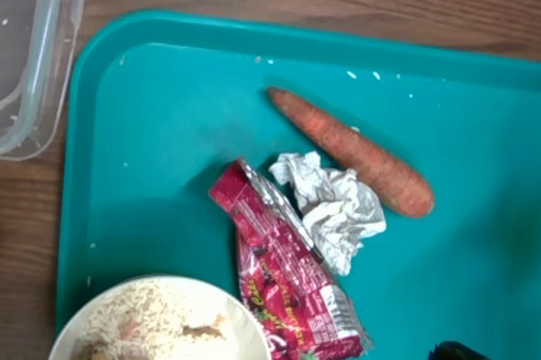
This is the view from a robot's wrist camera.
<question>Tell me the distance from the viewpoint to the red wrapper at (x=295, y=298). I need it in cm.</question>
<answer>27.0cm</answer>
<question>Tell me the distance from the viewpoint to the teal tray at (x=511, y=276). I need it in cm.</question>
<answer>33.4cm</answer>
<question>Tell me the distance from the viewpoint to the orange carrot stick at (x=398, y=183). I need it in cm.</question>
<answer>27.9cm</answer>
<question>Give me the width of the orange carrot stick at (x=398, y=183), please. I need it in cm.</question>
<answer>2.0cm</answer>
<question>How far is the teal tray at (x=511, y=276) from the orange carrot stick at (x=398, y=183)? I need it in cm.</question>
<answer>13.5cm</answer>
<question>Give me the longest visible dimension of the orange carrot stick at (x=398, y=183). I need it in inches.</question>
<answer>4.8in</answer>
